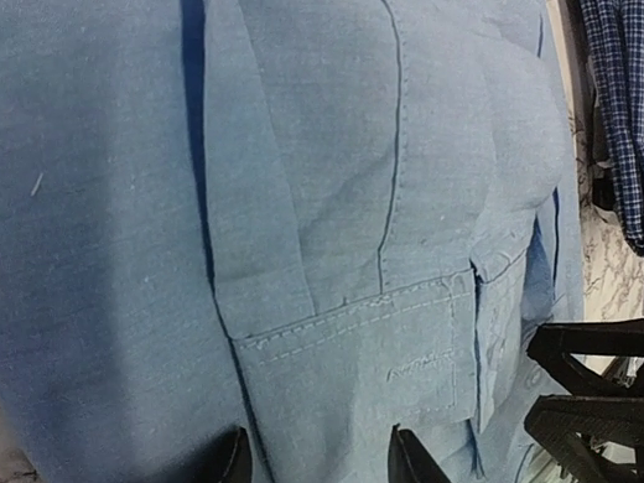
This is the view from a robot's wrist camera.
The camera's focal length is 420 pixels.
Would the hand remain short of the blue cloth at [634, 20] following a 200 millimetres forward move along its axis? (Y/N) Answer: N
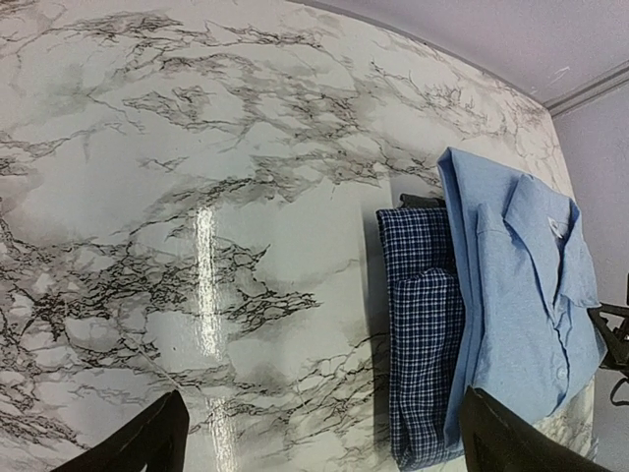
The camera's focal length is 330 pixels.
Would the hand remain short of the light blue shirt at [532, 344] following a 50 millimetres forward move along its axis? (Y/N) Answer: Y
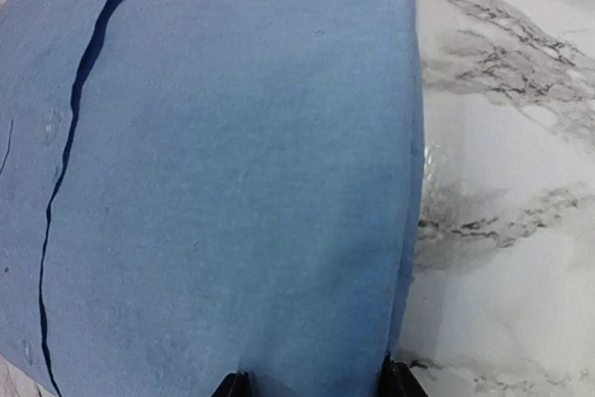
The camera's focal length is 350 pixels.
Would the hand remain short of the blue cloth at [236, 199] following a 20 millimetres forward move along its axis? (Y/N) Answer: Y
